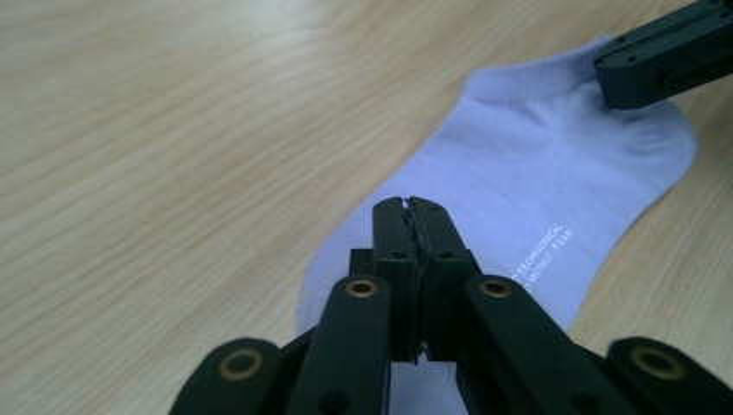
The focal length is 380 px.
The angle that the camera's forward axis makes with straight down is 29°.
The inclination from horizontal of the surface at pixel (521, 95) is 12°.
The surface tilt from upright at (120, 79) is 90°.
